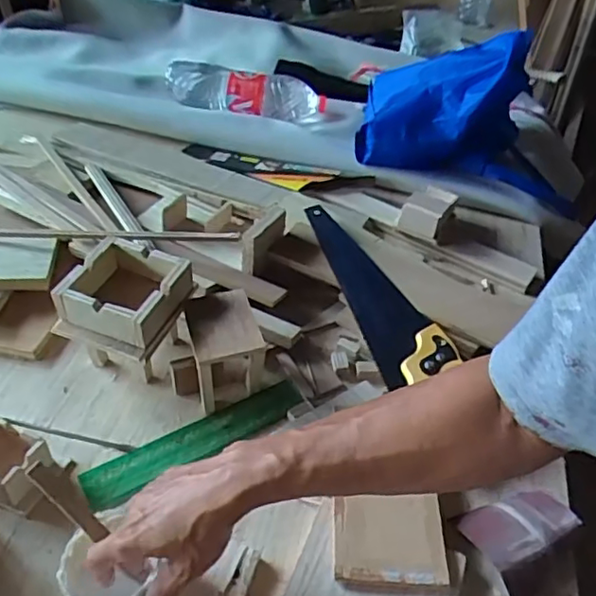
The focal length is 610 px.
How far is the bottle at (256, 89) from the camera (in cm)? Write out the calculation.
Edge pixels: (165, 79), (327, 106)
True size ≈ 32.6 cm
Size in pixels = √((327 − 165)² + (106 − 79)²) = 164 px
Depth = focal length × true size ÷ size in pixels = 610 × 32.6 ÷ 164 = 121.3 cm
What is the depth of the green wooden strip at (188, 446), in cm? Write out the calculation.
Edge pixels: (85, 497), (297, 390)
True size ≈ 26.0 cm
Size in pixels = √((297 − 85)² + (497 − 390)²) = 237 px
Depth = focal length × true size ÷ size in pixels = 610 × 26.0 ÷ 237 = 66.9 cm
